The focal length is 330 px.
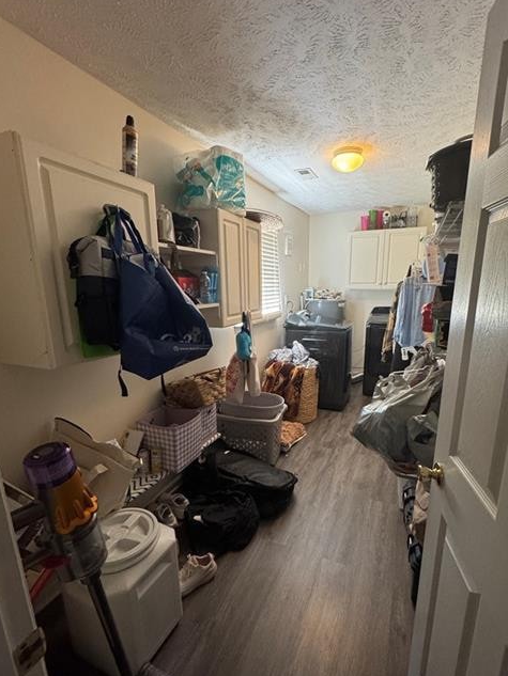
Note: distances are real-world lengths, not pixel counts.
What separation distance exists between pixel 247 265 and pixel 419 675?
2.33 m

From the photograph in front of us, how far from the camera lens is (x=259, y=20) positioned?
50.6 inches

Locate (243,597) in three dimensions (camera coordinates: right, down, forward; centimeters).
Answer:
(-5, 126, 150)

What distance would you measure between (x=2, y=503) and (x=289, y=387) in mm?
3020

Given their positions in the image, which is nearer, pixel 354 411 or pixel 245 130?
pixel 245 130

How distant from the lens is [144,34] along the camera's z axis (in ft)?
4.55

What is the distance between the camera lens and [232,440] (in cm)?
264

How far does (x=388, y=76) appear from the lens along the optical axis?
1.60 metres

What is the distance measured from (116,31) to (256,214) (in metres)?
1.31

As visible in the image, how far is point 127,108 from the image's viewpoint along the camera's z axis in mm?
1876

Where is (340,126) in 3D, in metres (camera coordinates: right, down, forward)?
(0.54, -1.28, 2.10)

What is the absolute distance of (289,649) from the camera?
1.26m

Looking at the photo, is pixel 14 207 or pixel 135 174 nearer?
pixel 14 207

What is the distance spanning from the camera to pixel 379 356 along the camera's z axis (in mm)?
3950

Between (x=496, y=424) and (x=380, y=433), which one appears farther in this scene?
(x=380, y=433)

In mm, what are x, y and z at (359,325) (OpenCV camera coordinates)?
(1562, -163, 4774)

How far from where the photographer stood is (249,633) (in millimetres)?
1330

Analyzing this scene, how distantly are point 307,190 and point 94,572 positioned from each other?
358 cm

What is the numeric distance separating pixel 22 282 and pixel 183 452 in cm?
113

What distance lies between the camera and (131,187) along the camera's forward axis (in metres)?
1.52

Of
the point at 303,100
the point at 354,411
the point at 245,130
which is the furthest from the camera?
the point at 354,411

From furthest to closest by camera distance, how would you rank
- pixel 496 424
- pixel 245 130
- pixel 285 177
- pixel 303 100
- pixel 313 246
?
1. pixel 313 246
2. pixel 285 177
3. pixel 245 130
4. pixel 303 100
5. pixel 496 424

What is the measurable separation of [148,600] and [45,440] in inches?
32.0
